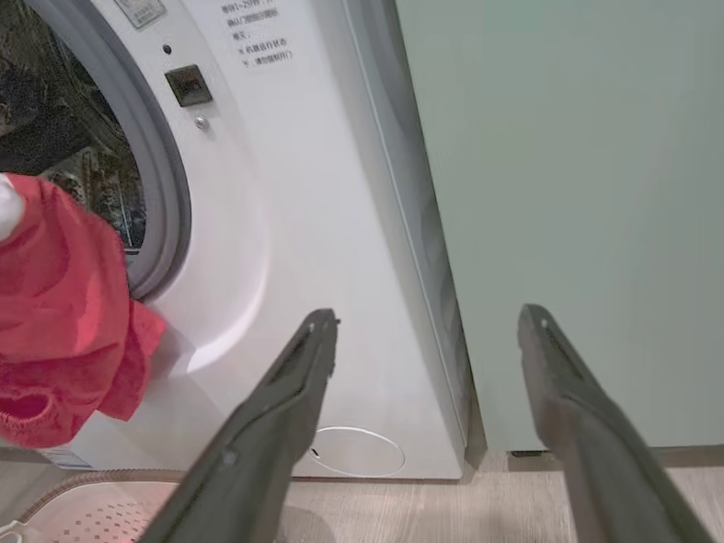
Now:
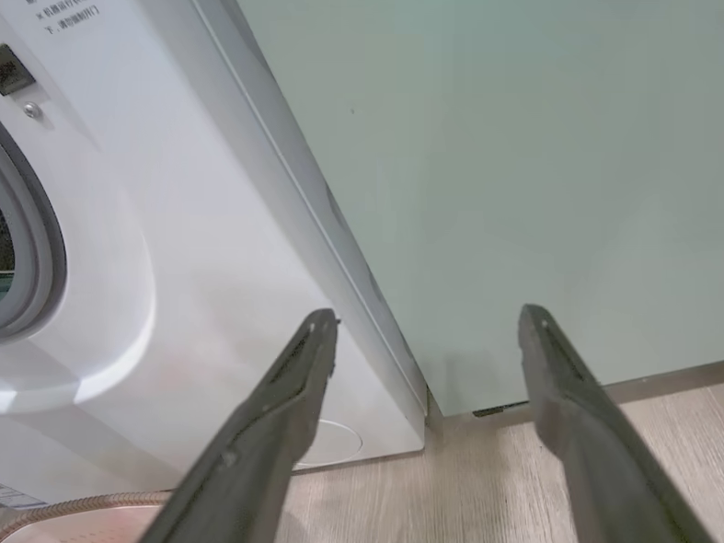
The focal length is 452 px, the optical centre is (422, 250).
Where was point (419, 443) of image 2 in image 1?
[457, 472]
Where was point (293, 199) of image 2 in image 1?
[404, 229]
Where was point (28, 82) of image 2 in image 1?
[206, 99]
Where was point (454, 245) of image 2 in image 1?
[538, 292]
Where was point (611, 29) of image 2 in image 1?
[723, 127]
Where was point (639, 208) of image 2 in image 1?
[718, 285]
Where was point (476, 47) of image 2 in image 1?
[600, 126]
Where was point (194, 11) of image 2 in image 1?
[365, 64]
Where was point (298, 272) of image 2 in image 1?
[392, 294]
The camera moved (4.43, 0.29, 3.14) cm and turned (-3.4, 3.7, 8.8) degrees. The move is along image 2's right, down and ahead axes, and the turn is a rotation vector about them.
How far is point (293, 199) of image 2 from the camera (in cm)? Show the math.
In image 1: (404, 229)
Lens distortion: small
With the camera's turn undone = (404, 229) rotated by (3.4, -3.7, -8.8) degrees = (370, 207)
Parallax in x = 370 − 293 = 77 px
Pixels from centre = 370 − 422 = -52 px
Depth = (focal length × move right − pixels from centre × move ahead) ÷ parallax = (452 × 4.43 − (-52) × 3.14) ÷ 77 = (2002.36 − (-163.28)) ÷ 77 = 2165.64 ÷ 77 = 28.1 cm
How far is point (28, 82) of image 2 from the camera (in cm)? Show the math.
In image 1: (206, 99)
Lens distortion: too large to triangulate
Depth ≈ 23.3 cm
